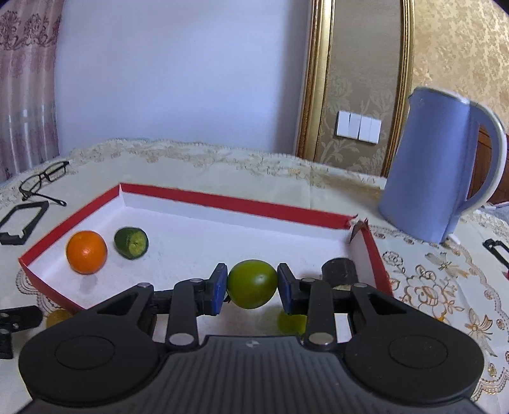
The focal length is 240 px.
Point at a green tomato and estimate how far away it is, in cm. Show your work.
Pixel: (251, 282)
Edges: (252, 259), (252, 309)
Size in the image = 309 − 259 = 50 px
True size ≈ 2.8 cm
Depth = focal length × true size / size in the image = 240 × 2.8 / 50 = 13.4 cm
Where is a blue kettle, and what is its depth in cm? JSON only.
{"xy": [439, 178], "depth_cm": 25.7}
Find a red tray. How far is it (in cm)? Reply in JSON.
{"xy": [233, 203], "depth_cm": 27.7}
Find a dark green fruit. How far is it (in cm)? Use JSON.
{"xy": [130, 242], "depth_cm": 20.3}
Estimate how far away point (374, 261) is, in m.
0.200
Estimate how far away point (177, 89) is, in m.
0.817
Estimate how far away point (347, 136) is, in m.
0.770
